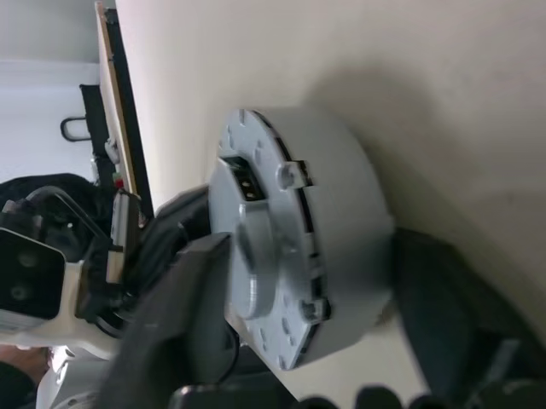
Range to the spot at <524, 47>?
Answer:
6.9 cm
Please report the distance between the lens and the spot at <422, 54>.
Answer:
8.8 cm
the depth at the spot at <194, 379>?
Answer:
7.2 cm
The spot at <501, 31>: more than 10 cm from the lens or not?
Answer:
No
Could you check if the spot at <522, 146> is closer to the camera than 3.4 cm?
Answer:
No
